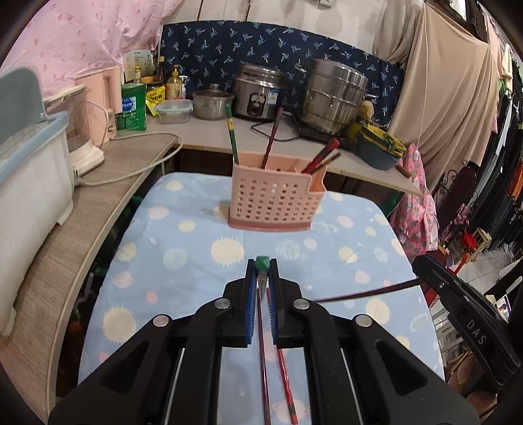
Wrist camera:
If the dark red chopstick at x=333, y=145 and the green chopstick at x=229, y=123 are sorted by x with reverse=False, which ends up last, the green chopstick at x=229, y=123 or the dark red chopstick at x=333, y=145?
1) the dark red chopstick
2) the green chopstick
=> 1
If a divider is placed between the dark red chopstick at x=333, y=145 and the green chopstick at x=229, y=123, on which side of it in the image does the green chopstick at x=229, y=123 end up, left or right?
1) left
2) right
=> 1
